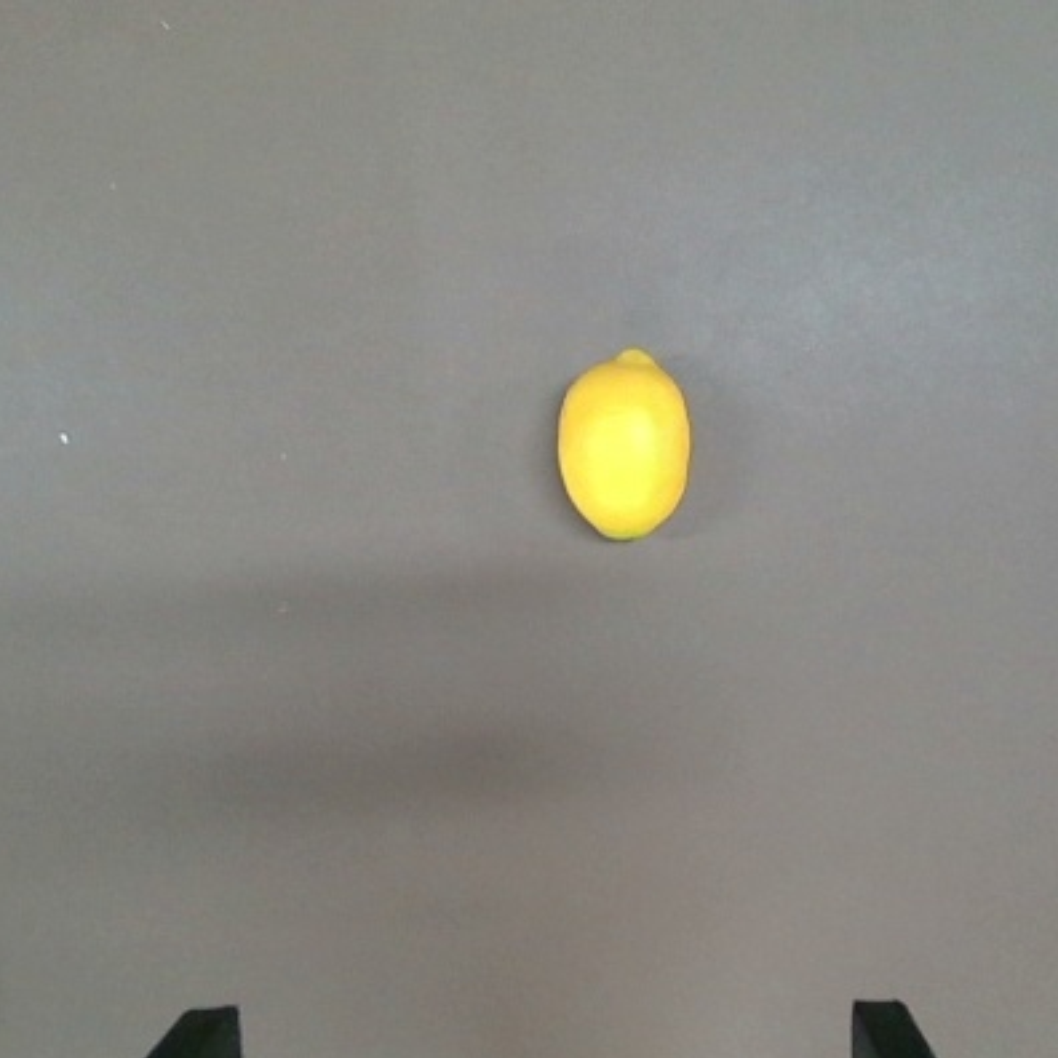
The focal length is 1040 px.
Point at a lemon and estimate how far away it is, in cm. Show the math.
Position in the image: (629, 447)
Edge pixels: (625, 351), (625, 541)
Span in the image = 541 - 351 = 190 px
Physical span ≈ 9.1 cm
Depth = focal length · physical span / span in the image = 1040 · 9.1 / 190 = 49.8 cm
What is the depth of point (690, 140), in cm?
50.5
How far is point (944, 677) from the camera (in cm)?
55.8
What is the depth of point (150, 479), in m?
0.550
